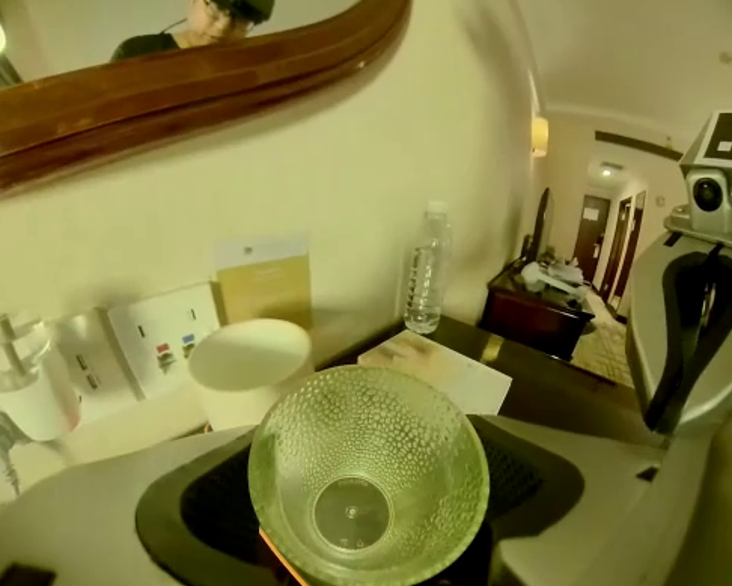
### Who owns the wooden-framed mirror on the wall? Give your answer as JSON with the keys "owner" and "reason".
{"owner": null, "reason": "I can't tell who owns the mirror from the photo."}

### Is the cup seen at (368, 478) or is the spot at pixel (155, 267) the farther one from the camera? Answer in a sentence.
Between the cup seen at (368, 478) and the spot at pixel (155, 267), the greater distance from the camera belongs to the spot at pixel (155, 267).

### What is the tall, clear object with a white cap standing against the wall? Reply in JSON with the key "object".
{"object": "plastic bottle"}

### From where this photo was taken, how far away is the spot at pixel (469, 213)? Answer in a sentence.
As far as I can tell, the spot at pixel (469, 213) is 601 millimetres from the camera.

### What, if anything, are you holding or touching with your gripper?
A clear, textured glass

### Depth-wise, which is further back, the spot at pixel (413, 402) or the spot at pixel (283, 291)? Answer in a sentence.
Of the spot at pixel (413, 402) and the spot at pixel (283, 291), the more distant from the viewpoint is the spot at pixel (283, 291).

